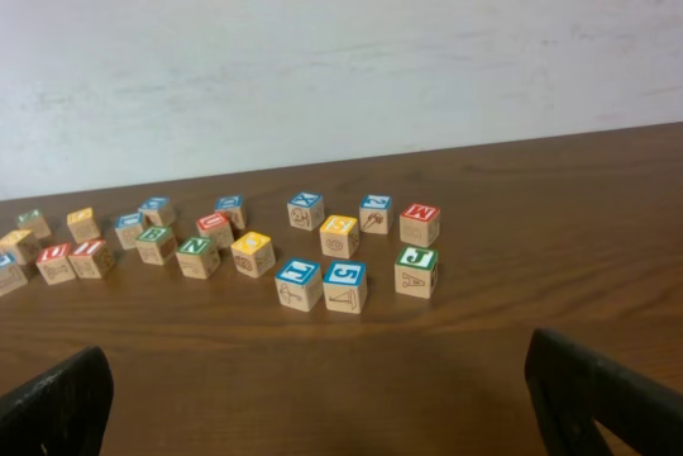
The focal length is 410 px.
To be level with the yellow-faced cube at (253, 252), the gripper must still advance 26.8 centimetres.
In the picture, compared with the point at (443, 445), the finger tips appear higher.
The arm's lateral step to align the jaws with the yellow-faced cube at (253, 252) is 5.2 centimetres left.
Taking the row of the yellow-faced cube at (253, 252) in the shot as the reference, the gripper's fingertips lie below it.
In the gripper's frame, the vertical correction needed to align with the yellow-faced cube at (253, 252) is 11.1 centimetres down.
